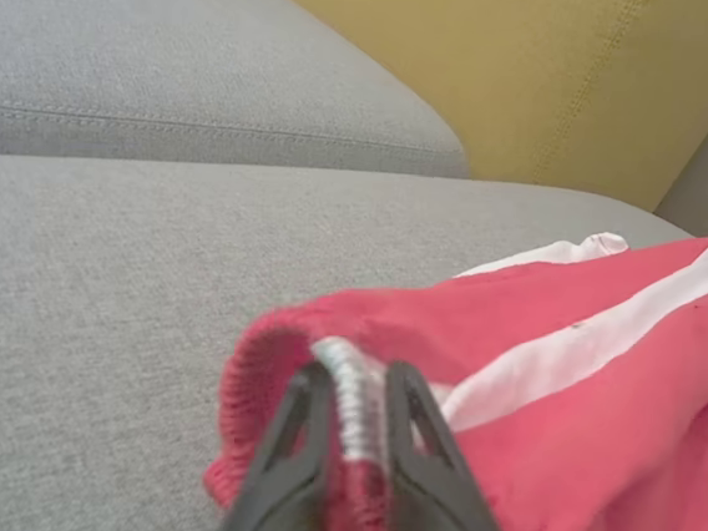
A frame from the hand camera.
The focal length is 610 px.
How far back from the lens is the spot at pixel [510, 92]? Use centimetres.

around 70 centimetres

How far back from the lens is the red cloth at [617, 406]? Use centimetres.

around 16 centimetres

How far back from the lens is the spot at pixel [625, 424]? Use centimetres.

around 15 centimetres

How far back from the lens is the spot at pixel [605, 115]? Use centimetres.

around 67 centimetres

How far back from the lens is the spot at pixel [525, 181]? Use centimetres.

around 71 centimetres

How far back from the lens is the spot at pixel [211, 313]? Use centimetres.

around 20 centimetres

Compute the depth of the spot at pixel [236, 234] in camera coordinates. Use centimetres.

around 25 centimetres

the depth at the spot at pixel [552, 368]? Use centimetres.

around 17 centimetres

